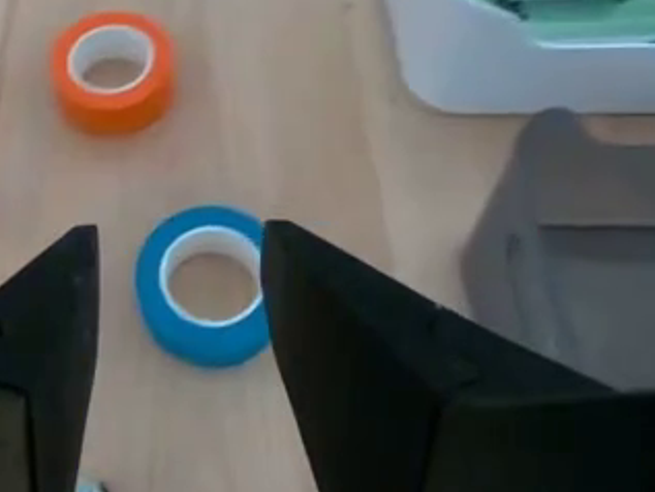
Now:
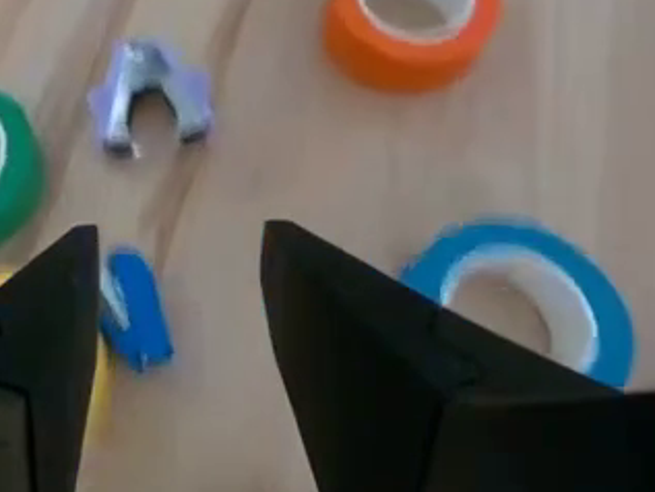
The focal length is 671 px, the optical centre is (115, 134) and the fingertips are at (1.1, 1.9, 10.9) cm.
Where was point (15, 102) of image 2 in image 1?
out of view
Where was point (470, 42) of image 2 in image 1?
[157, 82]
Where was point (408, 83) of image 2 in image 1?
[123, 126]
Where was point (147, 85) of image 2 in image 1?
out of view
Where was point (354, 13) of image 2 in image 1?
[69, 82]
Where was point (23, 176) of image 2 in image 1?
out of view
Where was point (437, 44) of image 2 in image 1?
[131, 89]
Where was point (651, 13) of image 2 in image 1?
[285, 36]
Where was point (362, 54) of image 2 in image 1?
[82, 111]
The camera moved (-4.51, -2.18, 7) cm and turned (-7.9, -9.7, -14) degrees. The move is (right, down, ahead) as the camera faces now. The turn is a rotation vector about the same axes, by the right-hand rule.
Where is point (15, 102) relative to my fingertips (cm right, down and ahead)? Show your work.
Match in image 1: out of view, so can't triangulate
Estimated depth ≈ 24.9 cm
Right of the camera = (x - centre x) * depth / focal length = (15 - 115) * 24.9 / 671 = -3.7 cm
Down from the camera = (y - centre y) * depth / focal length = (102 - 134) * 24.9 / 671 = -1.2 cm
From the fingertips = (right, down, depth) - fingertips = (-3.7, -1.2, 24.9) - (1.1, 1.9, 10.9) = (-4.8, -3.1, 14.0) cm
Would closing now pinch that exact spot? no
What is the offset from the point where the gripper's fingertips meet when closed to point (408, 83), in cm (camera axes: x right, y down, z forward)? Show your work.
Match in image 1: (123, 126)
Lens distortion: small
Without the rotation = (123, 126) rotated by (7.9, 9.7, 14) degrees = (251, 49)
Parallax in x = 251 - 408 = -157 px
Pixels from centre = 251 - 115 = 136 px
Depth = (focal length * move right - pixels from centre * move ahead) / parallax = (671 * (-4.51) - 136 * 7) / (-157) = (-3026.21 - 952) / (-157) = -3978.21 / (-157) = 25.3 cm
Right of the camera = (x - centre x) * depth / focal length = (408 - 115) * 25.3 / 671 = 11.0 cm
Down from the camera = (y - centre y) * depth / focal length = (83 - 134) * 25.3 / 671 = -1.9 cm
From the fingertips = (right, down, depth) - fingertips = (11.0, -1.9, 25.3) - (1.1, 1.9, 10.9) = (9.9, -3.8, 14.4) cm
Would closing now pinch that exact spot? no
